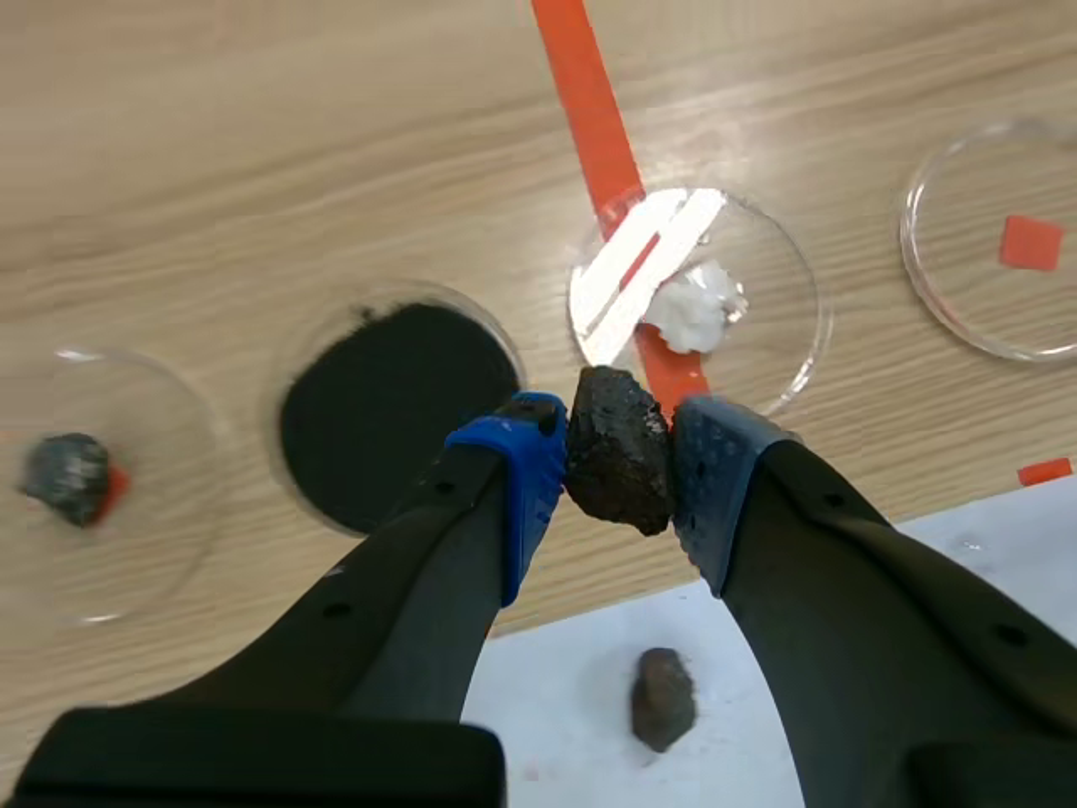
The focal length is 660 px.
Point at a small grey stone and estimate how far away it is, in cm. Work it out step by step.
Pixel: (69, 475)
Edges: (52, 510), (97, 441)
Apparent span = √((97 - 52)² + (510 - 441)²) = 82 px
Physical span ≈ 2.5 cm
Distance from the camera = focal length · physical span / apparent span = 660 · 2.5 / 82 = 20.1 cm
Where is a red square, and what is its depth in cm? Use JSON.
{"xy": [1030, 243], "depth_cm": 24.5}
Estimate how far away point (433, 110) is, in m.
0.250
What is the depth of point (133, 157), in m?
0.244
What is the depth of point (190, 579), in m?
0.218
